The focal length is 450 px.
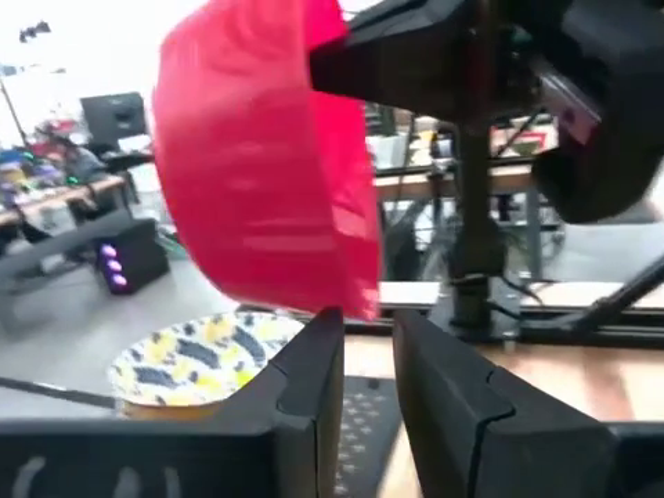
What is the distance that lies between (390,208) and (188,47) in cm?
192.2

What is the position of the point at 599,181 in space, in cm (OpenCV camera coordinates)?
(8.4, -2.1, 14.0)

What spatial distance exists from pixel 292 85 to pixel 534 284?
74.8 centimetres

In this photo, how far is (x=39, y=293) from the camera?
147.09 inches

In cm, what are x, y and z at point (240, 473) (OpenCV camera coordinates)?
(-0.7, 1.8, 3.5)

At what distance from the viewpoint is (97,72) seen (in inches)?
173.19

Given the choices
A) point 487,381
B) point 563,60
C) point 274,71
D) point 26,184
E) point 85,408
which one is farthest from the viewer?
point 26,184

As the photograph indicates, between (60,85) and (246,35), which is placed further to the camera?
(60,85)

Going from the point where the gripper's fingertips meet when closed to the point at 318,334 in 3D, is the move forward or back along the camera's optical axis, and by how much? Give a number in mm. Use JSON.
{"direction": "back", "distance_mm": 22}

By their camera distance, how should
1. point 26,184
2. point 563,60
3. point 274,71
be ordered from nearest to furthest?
point 274,71 → point 563,60 → point 26,184

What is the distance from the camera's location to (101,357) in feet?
8.37

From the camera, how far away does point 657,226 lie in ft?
9.41

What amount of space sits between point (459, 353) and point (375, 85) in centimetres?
14.1

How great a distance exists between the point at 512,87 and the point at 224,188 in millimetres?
127

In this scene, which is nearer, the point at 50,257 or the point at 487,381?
the point at 487,381

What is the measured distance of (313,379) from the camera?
0.07 metres

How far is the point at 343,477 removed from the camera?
0.27 metres

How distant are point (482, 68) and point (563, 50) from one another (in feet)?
0.10

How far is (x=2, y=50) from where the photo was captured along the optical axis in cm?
396.5

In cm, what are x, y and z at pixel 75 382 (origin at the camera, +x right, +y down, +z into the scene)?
(-135.1, 70.3, 234.3)

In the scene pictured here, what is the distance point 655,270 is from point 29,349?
10.757ft

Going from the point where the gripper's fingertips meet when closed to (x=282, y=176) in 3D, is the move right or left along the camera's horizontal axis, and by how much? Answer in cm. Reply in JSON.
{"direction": "left", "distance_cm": 2.3}

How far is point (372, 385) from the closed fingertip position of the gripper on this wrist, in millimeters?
256

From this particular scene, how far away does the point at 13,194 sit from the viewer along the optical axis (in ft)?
9.88

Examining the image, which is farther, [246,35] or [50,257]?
[50,257]

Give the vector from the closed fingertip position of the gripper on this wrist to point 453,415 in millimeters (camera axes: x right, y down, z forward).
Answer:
(8, 6, -40)

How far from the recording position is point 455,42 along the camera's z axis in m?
0.18
